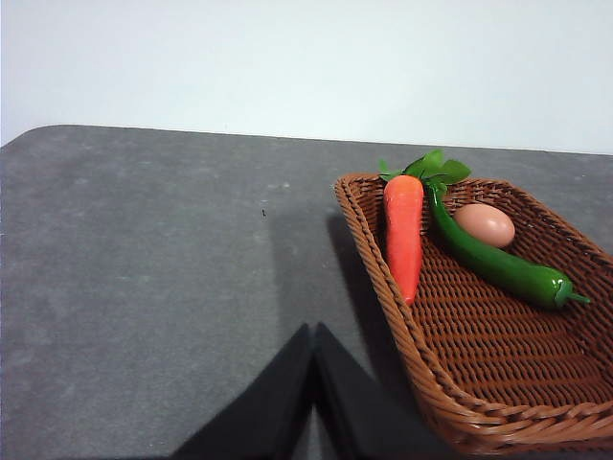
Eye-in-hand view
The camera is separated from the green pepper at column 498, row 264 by 36.8 cm.
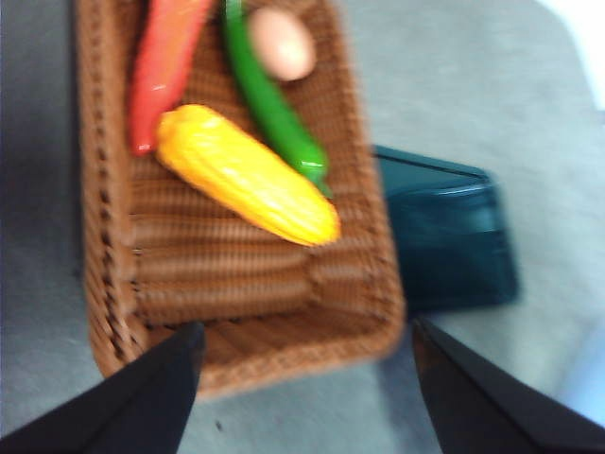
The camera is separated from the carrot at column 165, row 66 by 26.6 cm.
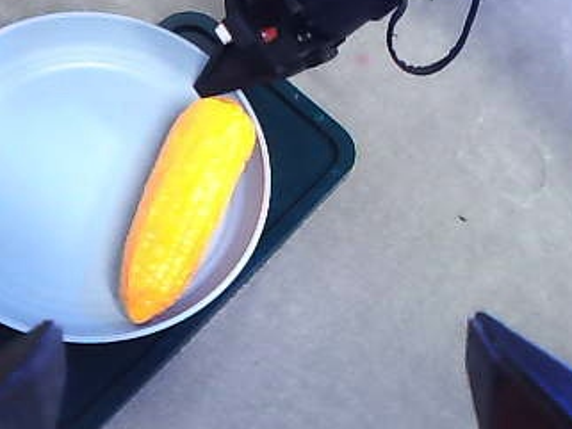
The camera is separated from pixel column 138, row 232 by 44.7 cm.
